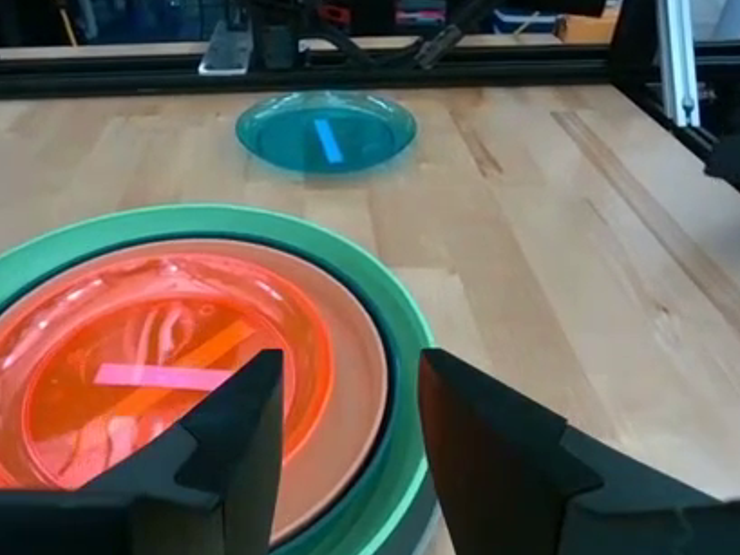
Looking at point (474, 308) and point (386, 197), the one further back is point (386, 197).
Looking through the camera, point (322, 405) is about 24 centimetres away.
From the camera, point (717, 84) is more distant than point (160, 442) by 58 centimetres.
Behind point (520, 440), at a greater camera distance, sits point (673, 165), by 42 centimetres.
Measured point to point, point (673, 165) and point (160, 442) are 51 centimetres apart.
